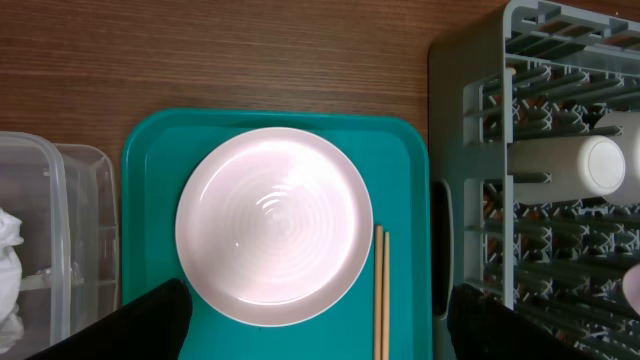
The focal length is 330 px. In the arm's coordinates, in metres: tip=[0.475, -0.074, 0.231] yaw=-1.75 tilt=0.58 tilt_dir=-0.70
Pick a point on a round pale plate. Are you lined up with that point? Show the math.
Round pale plate: pixel (274, 219)
Where the gripper would land: (246, 224)
Error right in the image ≈ 0.027 m
Error up in the image ≈ 0.005 m
Image right, in the arm's axes = (cos(yaw), sin(yaw)) = (cos(-1.75), sin(-1.75)) = (-0.178, -0.984)
Image up, in the arm's axes = (-sin(yaw), cos(yaw)) = (0.984, -0.178)
Move = error right × image right + error up × image up = 0.027 × (-0.178, -0.984) + 0.005 × (0.984, -0.178) = (0.000, -0.027) m
New position = tip + move = (0.475, -0.074) + (0.000, -0.027) = (0.475, -0.101) m
Distance to move = √(0.000² + (-0.027)²) = 0.027 m
Lined up (within 0.02 m)? 0.027 ≥ 0.02, so no
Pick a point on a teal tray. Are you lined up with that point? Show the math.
Teal tray: pixel (178, 135)
Where the gripper would land: (246, 224)
Error right in the image ≈ -0.063 m
Error up in the image ≈ 0.082 m
Image right, in the arm's axes = (cos(yaw), sin(yaw)) = (cos(-1.75), sin(-1.75)) = (-0.178, -0.984)
Image up, in the arm's axes = (-sin(yaw), cos(yaw)) = (0.984, -0.178)
Move = error right × image right + error up × image up = -0.063 × (-0.178, -0.984) + 0.082 × (0.984, -0.178) = (0.092, 0.047) m
New position = tip + move = (0.475, -0.074) + (0.092, 0.047) = (0.567, -0.027) m
Distance to move = √(0.092² + 0.047²) = 0.103 m
Lined up (within 0.02 m)? 0.103 ≥ 0.02, so no
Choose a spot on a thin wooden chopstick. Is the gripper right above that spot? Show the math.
Thin wooden chopstick: pixel (378, 228)
Where the gripper would land: (246, 224)
Error right in the image ≈ 0.139 m
Error up in the image ≈ -0.007 m
Image right, in the arm's axes = (cos(yaw), sin(yaw)) = (cos(-1.75), sin(-1.75)) = (-0.178, -0.984)
Image up, in the arm's axes = (-sin(yaw), cos(yaw)) = (0.984, -0.178)
Move = error right × image right + error up × image up = 0.139 × (-0.178, -0.984) + (-0.007) × (0.984, -0.178) = (-0.032, -0.136) m
New position = tip + move = (0.475, -0.074) + (-0.032, -0.136) = (0.443, -0.210) m
Distance to move = √((-0.032)² + (-0.136)²) = 0.140 m
Lined up (within 0.02 m)? 0.140 ≥ 0.02, so no
